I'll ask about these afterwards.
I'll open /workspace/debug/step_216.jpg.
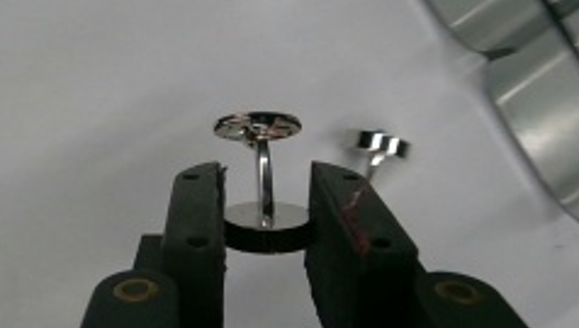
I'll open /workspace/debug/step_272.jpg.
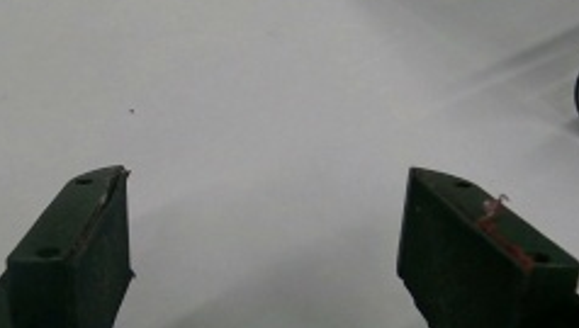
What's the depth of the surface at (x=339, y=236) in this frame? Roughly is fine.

135 millimeters

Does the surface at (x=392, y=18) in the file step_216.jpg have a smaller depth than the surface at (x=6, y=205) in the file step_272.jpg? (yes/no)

no

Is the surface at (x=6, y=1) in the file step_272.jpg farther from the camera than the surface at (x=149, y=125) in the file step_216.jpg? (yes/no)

yes

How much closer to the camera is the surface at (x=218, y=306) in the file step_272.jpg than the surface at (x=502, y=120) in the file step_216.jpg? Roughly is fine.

49 millimeters

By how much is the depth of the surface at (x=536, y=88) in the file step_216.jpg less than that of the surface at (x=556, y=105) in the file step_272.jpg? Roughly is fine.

31 millimeters

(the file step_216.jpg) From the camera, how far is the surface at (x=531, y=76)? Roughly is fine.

140 millimeters

